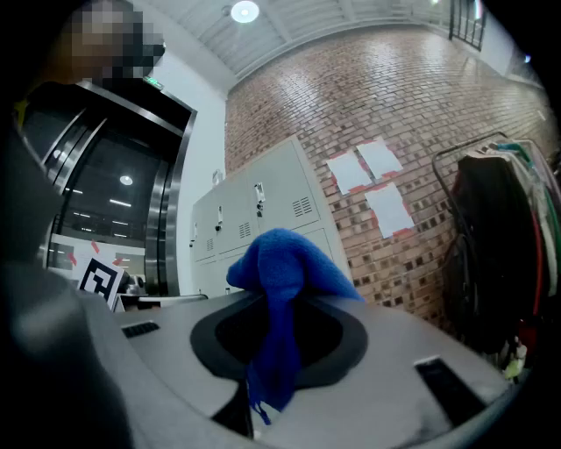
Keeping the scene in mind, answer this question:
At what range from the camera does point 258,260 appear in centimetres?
9.7

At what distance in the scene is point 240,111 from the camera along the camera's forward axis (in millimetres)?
1698

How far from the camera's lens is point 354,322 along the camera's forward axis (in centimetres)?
5.0

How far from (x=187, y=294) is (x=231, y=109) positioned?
2842 mm

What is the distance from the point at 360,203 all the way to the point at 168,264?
1.251 m

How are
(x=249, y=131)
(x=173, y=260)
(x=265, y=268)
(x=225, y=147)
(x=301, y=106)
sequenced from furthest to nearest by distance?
(x=225, y=147) > (x=249, y=131) > (x=301, y=106) > (x=173, y=260) > (x=265, y=268)

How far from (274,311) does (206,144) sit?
6.060 feet

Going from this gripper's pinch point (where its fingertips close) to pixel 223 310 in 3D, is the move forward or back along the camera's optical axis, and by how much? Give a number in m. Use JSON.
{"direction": "back", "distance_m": 0.046}

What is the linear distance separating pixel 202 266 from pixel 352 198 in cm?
102.9

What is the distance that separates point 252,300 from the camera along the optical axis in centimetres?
7.7

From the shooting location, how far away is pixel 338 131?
2.935ft

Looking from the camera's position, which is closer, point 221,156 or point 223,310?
point 223,310

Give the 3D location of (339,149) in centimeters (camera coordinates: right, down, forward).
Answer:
(43.4, -55.2, 87.3)

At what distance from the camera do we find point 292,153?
1.817 feet

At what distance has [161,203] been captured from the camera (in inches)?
34.14

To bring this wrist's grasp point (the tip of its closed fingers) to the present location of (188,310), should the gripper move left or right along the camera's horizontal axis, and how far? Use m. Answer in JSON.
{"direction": "left", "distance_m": 0.041}

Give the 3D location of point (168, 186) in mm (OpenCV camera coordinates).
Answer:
(-979, -318, 920)

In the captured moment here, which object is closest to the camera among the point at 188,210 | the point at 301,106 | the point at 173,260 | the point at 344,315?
the point at 344,315

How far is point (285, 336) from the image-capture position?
0.277ft

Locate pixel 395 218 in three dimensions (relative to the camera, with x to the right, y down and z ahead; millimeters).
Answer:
(675, -25, 641)

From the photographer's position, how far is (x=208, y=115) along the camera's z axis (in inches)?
60.32

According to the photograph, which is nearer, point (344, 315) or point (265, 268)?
point (344, 315)

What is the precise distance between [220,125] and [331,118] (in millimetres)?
1739

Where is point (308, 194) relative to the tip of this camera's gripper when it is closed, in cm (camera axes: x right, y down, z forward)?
(10.9, -16.1, 37.8)

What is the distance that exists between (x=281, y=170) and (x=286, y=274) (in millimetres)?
546

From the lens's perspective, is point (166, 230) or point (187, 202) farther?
point (187, 202)

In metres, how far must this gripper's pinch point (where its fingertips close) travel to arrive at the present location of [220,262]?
0.641
